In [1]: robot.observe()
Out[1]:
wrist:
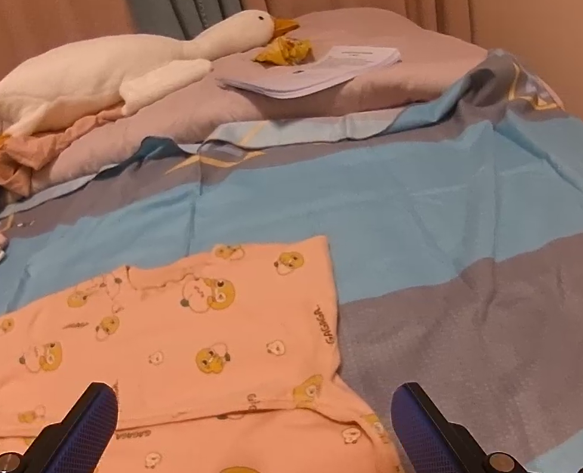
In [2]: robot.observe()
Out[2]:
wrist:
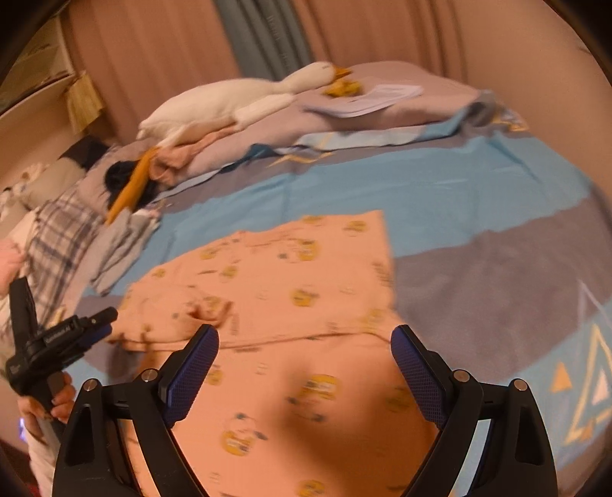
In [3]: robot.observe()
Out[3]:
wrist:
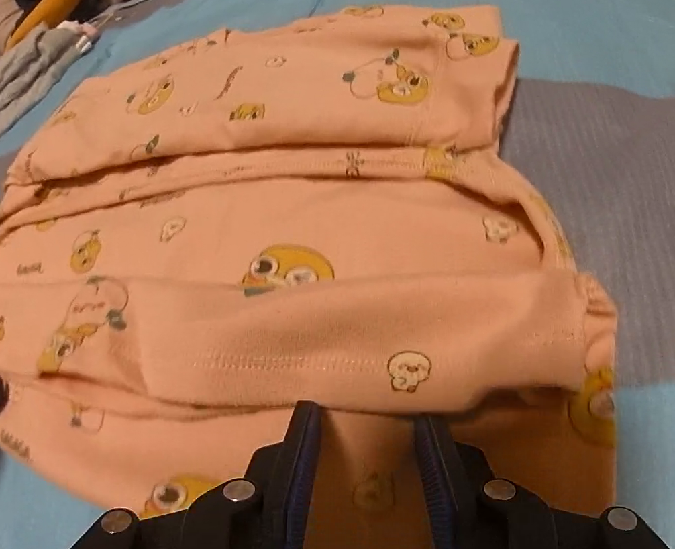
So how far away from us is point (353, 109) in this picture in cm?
18.1 centimetres.
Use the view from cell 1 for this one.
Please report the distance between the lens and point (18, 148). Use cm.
56.2 centimetres.
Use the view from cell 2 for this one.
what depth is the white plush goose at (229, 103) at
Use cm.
62.8 centimetres.
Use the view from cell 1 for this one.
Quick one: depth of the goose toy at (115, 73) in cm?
70.6 centimetres.
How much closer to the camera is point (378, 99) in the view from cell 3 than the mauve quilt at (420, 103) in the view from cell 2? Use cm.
24.7 centimetres.
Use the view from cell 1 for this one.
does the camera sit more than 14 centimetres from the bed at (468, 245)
Yes.
